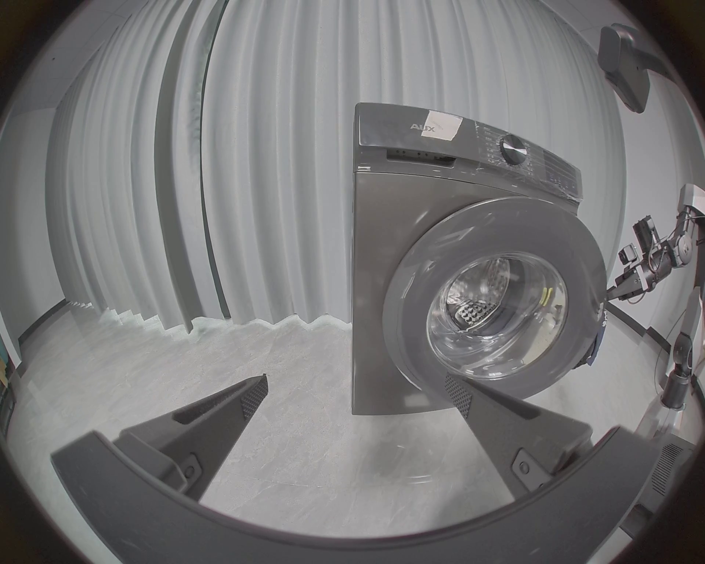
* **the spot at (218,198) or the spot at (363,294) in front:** The spot at (363,294).
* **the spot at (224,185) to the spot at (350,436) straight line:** 45.2 in.
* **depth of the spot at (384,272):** 14.2 in.
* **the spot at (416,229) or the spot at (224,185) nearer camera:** The spot at (416,229).
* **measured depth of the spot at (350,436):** 20.4 in.
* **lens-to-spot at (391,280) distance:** 14.4 in.
